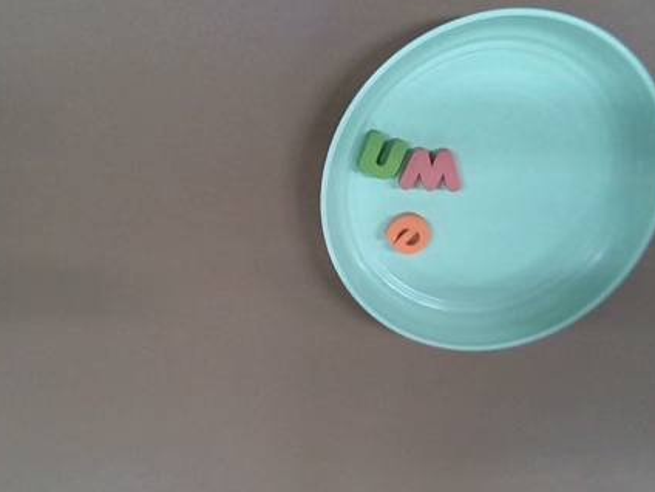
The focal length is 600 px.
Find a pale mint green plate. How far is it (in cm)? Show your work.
Pixel: (549, 116)
Endpoints: (366, 309), (626, 49)
Apparent size = √((626 - 366)² + (309 - 49)²) = 368 px
Real size ≈ 19.6 cm
Distance from the camera = focal length · real size / apparent size = 600 · 19.6 / 368 = 32.0 cm
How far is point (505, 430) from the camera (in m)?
0.455
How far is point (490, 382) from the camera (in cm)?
43.2
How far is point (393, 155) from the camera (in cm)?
34.1
